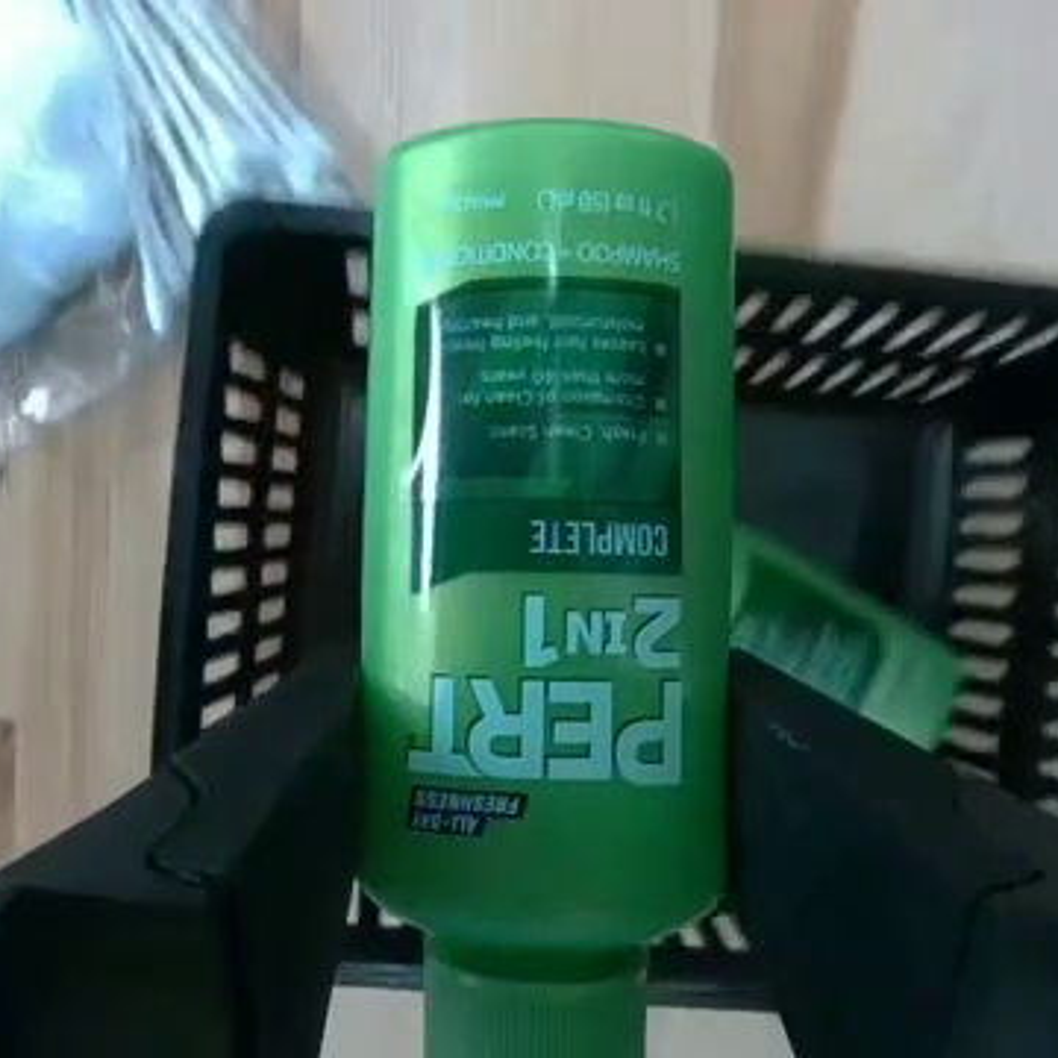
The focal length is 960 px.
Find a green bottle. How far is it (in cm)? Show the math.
Position in the image: (548, 483)
Edge pixels: (366, 586), (728, 594)
Apparent size = sqrt((728 - 366)**2 + (594 - 586)**2) = 362 px
Actual size ~ 3.5 cm
Depth = focal length * actual size / apparent size = 960 * 3.5 / 362 = 9.3 cm
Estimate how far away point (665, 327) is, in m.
0.090
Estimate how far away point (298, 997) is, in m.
0.077
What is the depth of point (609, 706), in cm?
8.6
